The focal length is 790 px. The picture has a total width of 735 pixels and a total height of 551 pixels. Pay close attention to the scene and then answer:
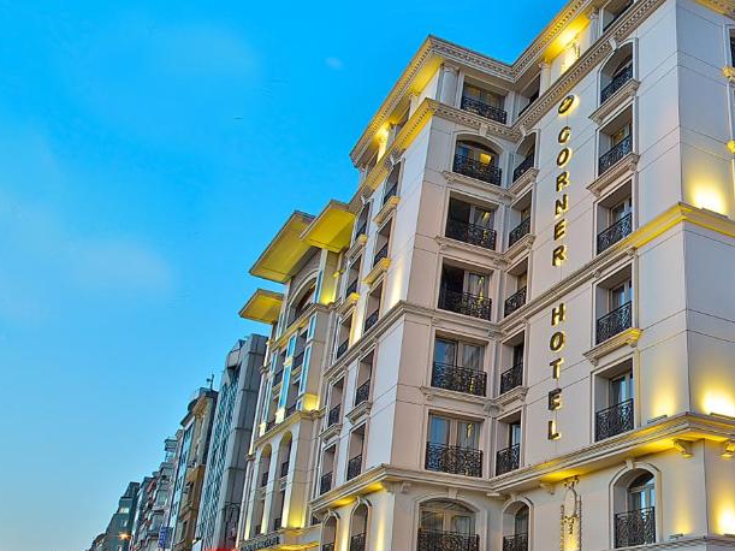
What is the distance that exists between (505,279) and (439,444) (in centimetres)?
734

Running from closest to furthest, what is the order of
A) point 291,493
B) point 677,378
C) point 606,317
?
point 677,378, point 606,317, point 291,493

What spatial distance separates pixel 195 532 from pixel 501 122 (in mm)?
56104

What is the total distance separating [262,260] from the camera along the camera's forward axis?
5205 centimetres

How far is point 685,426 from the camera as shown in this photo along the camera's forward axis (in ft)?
60.2

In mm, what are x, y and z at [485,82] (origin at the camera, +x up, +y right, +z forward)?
(8679, 5324, 35564)

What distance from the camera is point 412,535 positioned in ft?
85.5

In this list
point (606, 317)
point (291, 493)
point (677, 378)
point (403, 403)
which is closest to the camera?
point (677, 378)

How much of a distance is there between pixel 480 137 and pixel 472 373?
10823 mm

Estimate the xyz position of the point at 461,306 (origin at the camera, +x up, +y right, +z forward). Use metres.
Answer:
(-1.19, 3.64, 30.44)

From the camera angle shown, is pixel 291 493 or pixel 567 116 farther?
pixel 291 493

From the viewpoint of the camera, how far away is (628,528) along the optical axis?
2016cm

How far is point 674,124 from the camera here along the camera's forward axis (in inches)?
903

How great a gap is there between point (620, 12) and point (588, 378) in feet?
50.9

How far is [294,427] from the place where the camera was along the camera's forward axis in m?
41.1

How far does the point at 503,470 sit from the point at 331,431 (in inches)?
388

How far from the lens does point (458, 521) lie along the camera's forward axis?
88.7 feet

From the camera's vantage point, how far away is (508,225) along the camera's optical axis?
1282 inches

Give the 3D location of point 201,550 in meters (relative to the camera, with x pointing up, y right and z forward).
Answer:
(-23.35, -13.92, 69.03)

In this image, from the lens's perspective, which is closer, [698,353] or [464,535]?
[698,353]

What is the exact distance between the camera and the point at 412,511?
1039 inches

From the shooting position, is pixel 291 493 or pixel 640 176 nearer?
pixel 640 176

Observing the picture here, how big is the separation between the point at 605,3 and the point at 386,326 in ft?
49.9
